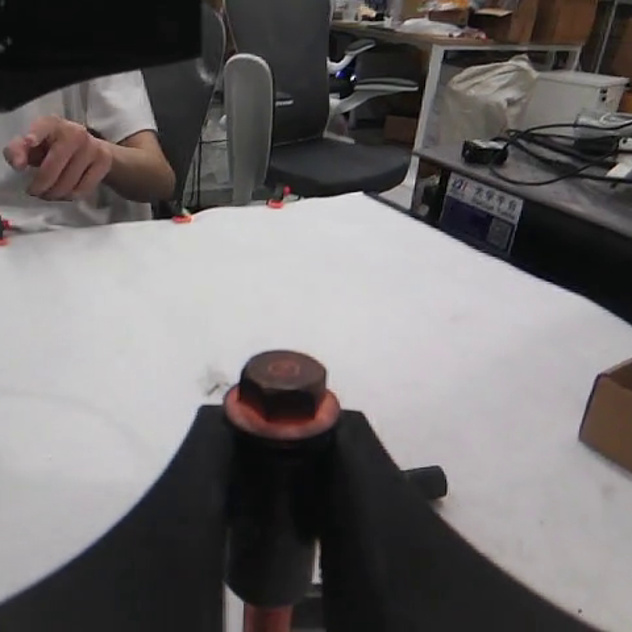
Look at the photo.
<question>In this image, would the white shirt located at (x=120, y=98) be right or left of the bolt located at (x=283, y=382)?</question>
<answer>Left</answer>
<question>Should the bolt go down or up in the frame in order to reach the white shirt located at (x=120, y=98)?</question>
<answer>Up</answer>
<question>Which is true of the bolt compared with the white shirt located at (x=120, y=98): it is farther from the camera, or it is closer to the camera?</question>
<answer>Closer</answer>
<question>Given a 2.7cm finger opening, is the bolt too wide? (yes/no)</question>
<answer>No</answer>
